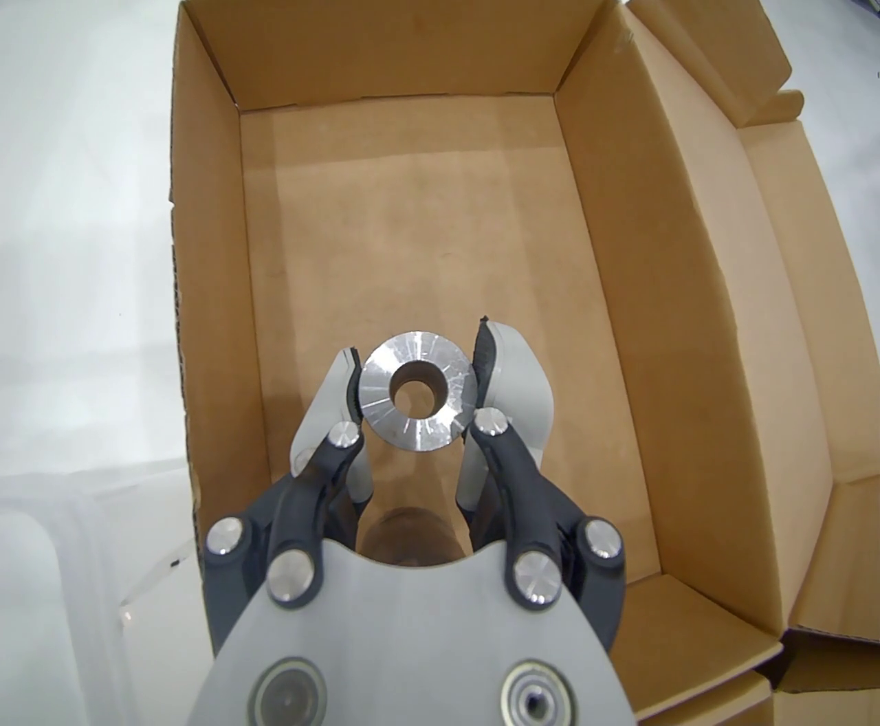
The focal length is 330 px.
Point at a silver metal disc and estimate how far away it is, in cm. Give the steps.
Location: (429, 359)
Edges: (418, 331), (418, 451)
Span in the image = 451 - 331 = 120 px
True span ≈ 4.0 cm
Depth = focal length · true span / span in the image = 330 · 4.0 / 120 = 11.0 cm
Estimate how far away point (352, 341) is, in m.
0.18
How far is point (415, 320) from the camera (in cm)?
18.1
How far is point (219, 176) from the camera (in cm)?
15.2
